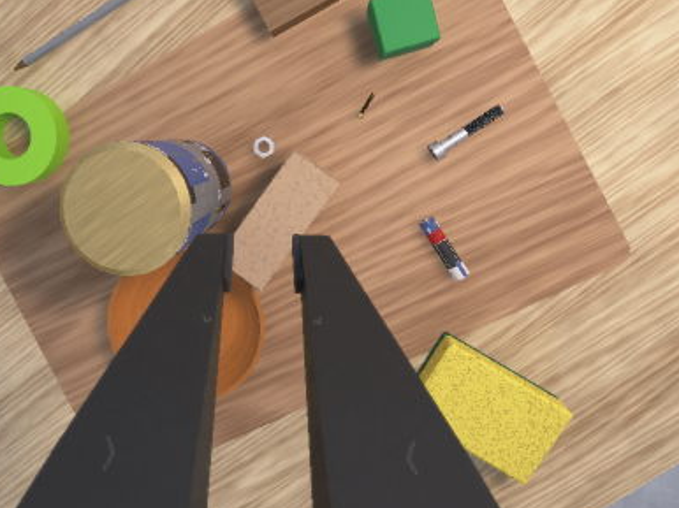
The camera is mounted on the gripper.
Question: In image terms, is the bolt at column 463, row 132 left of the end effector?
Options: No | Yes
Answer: No

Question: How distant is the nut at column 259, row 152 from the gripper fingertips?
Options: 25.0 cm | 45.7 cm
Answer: 25.0 cm

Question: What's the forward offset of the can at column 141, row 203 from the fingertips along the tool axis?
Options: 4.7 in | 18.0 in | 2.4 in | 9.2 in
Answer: 4.7 in

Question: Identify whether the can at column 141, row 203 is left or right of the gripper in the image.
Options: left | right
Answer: left

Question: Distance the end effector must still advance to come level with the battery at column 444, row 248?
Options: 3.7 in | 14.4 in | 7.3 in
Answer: 7.3 in

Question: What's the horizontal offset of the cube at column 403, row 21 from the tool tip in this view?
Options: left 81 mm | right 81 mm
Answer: right 81 mm

